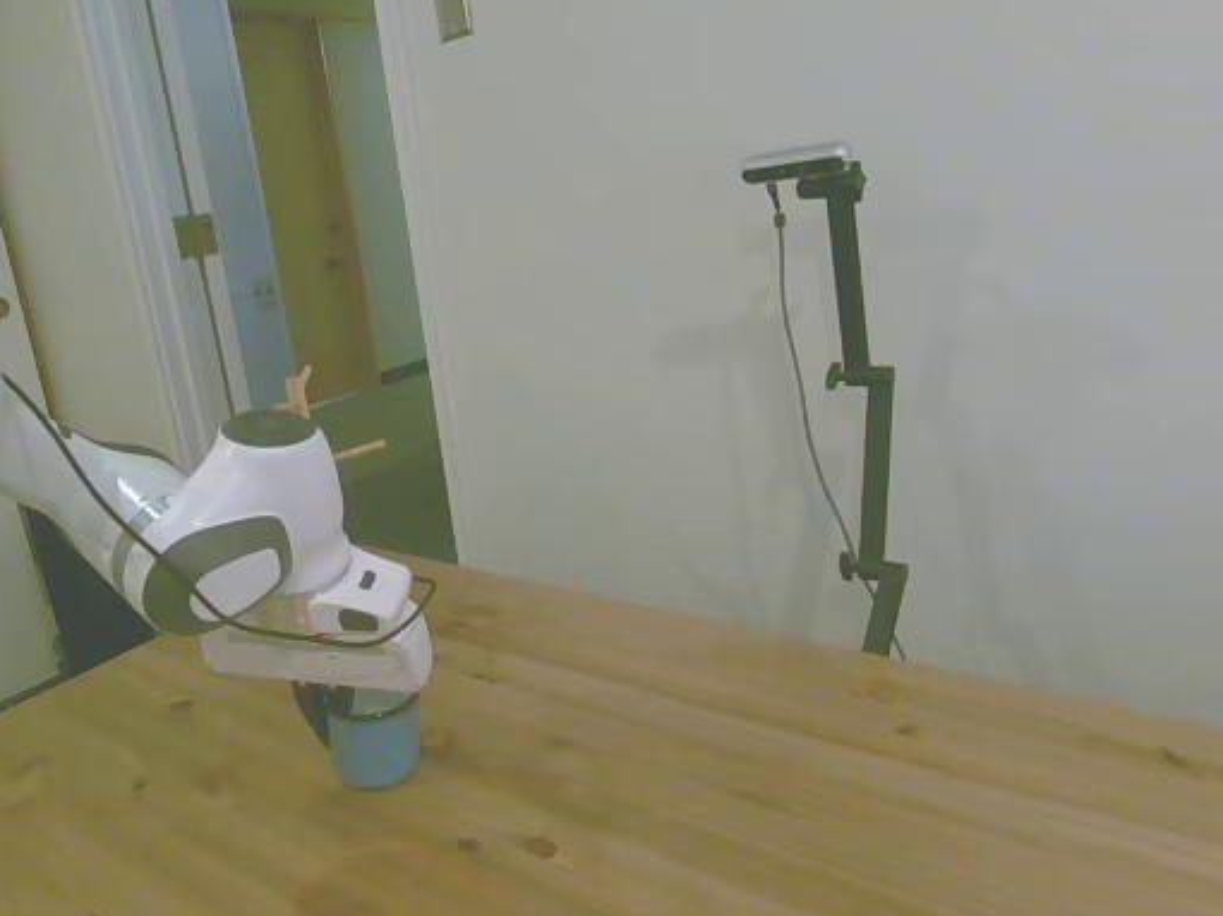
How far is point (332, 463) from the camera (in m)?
0.71
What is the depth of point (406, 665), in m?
0.78
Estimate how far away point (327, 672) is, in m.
0.80
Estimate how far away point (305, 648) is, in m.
0.79
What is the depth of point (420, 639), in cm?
77.9
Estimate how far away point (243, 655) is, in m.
0.81
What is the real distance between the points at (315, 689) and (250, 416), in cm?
26.8
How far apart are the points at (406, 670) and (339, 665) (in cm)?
6.0
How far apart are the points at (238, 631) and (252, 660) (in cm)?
3.1
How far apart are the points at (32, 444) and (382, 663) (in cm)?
32.0
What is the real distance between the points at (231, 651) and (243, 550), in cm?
19.9
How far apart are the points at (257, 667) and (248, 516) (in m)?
0.21
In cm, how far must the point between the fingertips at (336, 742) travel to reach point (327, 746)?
1.4
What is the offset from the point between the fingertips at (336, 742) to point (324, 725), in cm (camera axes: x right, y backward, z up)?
-0.6, 2.8, 2.4
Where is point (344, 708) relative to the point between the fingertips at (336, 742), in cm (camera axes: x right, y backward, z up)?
1.4, 4.4, 4.4
